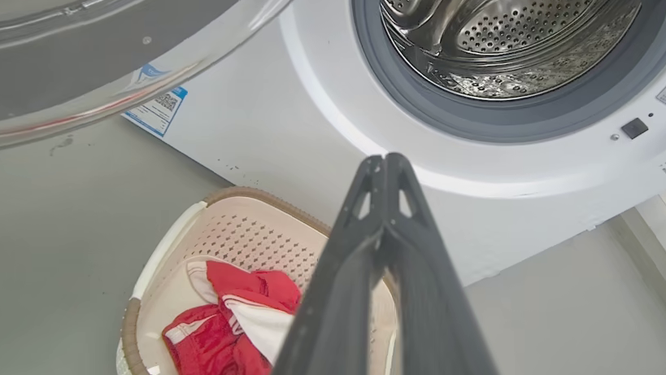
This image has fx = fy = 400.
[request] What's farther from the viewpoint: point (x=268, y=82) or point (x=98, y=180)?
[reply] Point (x=98, y=180)
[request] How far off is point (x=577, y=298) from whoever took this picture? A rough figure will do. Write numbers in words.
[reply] One hundred nine centimetres
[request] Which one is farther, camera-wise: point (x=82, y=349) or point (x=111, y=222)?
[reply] Point (x=111, y=222)
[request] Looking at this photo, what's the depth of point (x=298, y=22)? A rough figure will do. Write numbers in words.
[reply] Forty-four centimetres
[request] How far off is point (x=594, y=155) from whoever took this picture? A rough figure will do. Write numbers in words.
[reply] Forty-five centimetres
